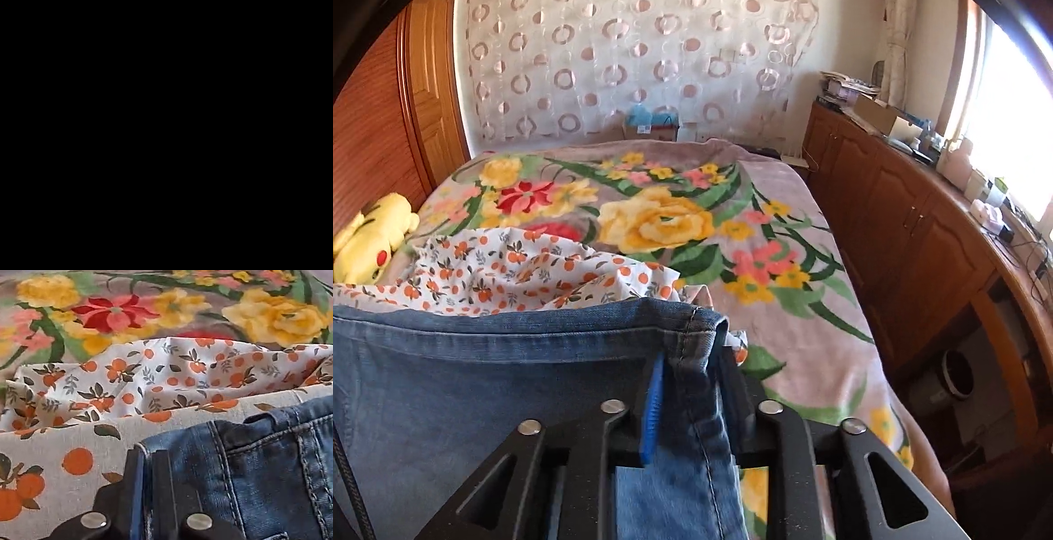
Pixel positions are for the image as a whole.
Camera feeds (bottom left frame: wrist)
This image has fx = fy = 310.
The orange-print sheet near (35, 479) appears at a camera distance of 7.2 inches.
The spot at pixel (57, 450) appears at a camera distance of 7.8 inches.
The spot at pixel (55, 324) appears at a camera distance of 28.3 inches.
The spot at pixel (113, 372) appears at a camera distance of 20.2 inches.
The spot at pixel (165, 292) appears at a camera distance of 33.5 inches.
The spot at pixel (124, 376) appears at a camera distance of 19.9 inches.
